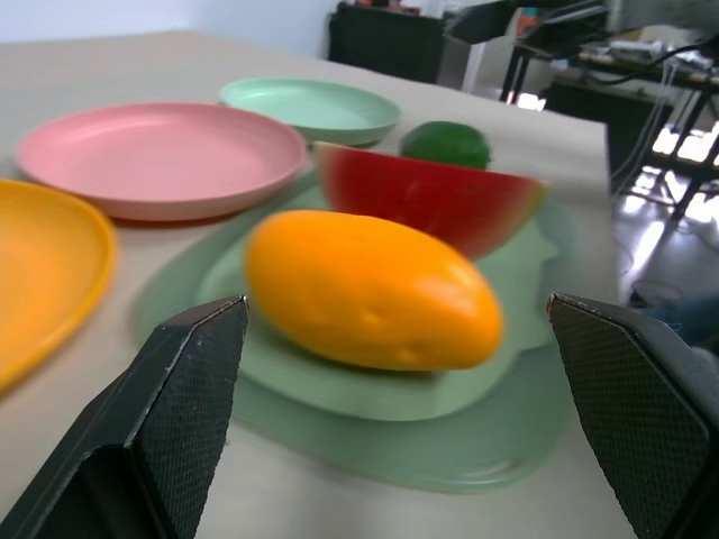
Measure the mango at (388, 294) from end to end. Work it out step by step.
True span ≈ 9.6 cm
Edge pixels: (245, 274), (500, 311)
Span in pixels = √((500 - 245)² + (311 - 274)²) = 258 px
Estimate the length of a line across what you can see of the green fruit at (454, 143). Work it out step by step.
True span ≈ 6.4 cm
Edge pixels: (406, 136), (489, 149)
Span in pixels = √((489 - 406)² + (149 - 136)²) = 84 px
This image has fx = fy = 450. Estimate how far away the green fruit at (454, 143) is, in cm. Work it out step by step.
Depth = focal length · true span / span in pixels = 450 · 6.4 / 84 = 34.3 cm
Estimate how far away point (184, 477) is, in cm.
6.7
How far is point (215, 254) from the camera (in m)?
0.246
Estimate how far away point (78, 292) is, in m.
0.196
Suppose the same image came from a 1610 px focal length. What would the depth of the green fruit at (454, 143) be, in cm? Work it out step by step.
Depth = focal length · true span / span in pixels = 1610 · 6.4 / 84 = 122.7 cm
